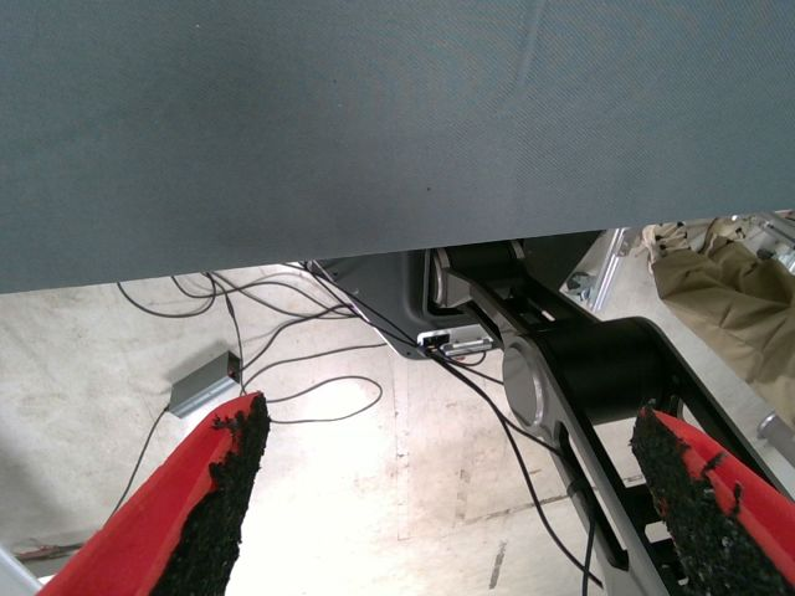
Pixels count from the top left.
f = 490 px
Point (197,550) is 154 mm above the table.
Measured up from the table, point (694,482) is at 160 mm.
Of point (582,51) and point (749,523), point (582,51) is lower.
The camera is 189 mm above the table.
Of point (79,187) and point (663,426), point (79,187) is lower.
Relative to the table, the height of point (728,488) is 164 mm.
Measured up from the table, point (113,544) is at 155 mm.
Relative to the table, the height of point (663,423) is 148 mm.
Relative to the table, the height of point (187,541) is 154 mm.
